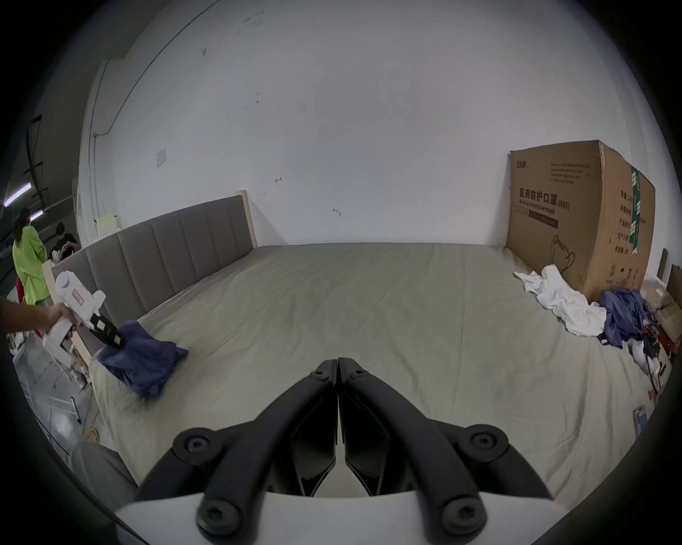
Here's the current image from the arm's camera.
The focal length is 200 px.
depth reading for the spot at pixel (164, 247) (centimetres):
64.3
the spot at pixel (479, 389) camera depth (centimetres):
24.1
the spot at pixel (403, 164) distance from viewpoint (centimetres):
84.5
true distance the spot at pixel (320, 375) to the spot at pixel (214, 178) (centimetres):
157.9
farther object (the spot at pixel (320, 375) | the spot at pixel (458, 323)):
spot at pixel (458, 323)
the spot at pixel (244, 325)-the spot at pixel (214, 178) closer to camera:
spot at pixel (244, 325)
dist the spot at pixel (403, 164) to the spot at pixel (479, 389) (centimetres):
93.1
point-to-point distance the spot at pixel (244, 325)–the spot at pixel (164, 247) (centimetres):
58.6
